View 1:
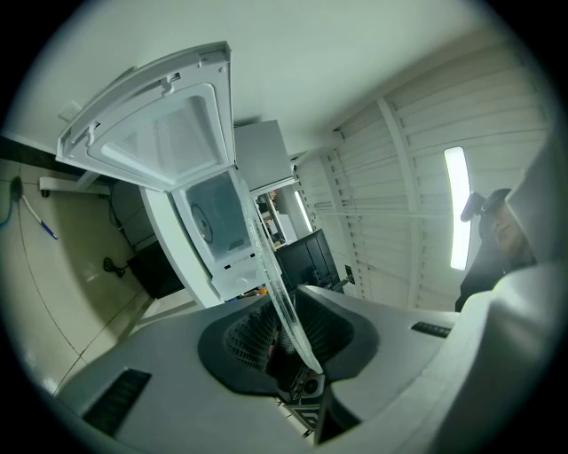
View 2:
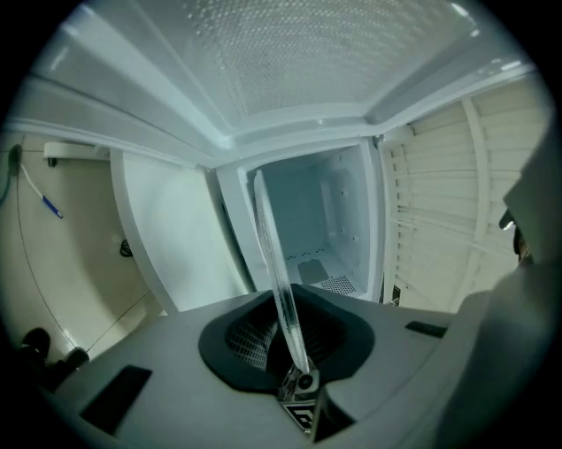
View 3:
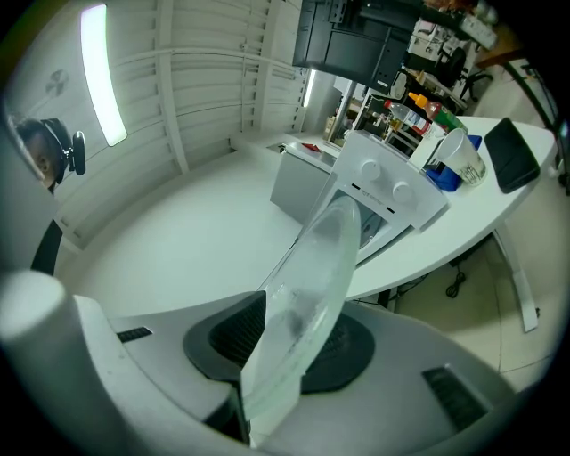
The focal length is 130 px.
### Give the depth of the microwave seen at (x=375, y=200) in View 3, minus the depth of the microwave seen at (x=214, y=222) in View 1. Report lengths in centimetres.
-34.6 cm

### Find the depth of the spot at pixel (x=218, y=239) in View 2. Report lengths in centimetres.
17.2 cm

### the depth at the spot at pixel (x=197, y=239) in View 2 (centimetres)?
13.2 cm

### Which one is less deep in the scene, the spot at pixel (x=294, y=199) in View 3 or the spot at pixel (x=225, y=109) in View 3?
the spot at pixel (x=294, y=199) in View 3

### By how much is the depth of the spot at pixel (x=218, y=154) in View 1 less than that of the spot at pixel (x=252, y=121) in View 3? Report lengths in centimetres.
197.3 cm

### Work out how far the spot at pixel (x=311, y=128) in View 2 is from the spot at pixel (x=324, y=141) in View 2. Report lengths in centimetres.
4.8 cm

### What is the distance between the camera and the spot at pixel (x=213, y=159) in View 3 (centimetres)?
207.4 cm

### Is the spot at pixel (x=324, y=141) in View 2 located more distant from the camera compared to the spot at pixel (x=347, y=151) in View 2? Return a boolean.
false

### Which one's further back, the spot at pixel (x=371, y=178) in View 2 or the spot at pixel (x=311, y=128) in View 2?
the spot at pixel (x=371, y=178) in View 2

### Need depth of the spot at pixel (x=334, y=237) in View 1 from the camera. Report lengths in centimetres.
364.0 cm

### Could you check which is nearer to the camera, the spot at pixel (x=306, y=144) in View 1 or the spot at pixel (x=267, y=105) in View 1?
the spot at pixel (x=267, y=105) in View 1

